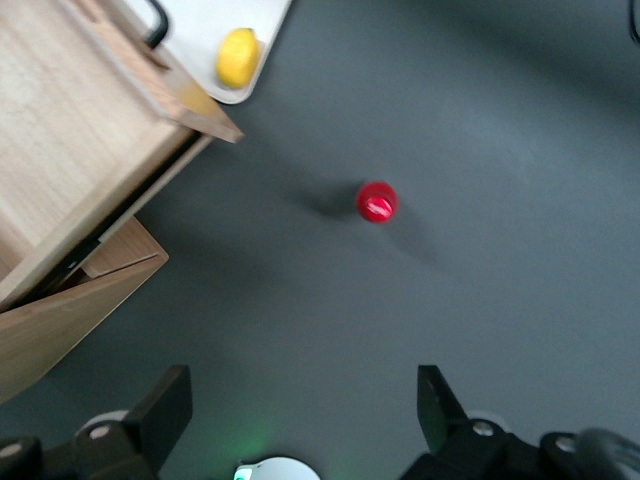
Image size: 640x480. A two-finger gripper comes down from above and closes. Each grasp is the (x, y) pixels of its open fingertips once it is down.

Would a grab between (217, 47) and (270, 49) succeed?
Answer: Yes

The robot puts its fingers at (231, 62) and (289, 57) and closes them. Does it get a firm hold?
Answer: No

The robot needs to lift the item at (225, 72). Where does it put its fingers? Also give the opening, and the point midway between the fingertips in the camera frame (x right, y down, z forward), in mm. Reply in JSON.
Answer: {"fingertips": [[212, 67], [269, 60]], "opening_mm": 85, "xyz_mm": [-121, -255, 553]}

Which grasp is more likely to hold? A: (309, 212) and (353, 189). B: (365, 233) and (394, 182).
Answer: B

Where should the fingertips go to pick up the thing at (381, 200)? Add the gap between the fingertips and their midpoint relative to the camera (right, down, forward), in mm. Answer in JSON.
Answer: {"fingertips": [[353, 211], [401, 192]], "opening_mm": 57, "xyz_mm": [59, -43, 433]}

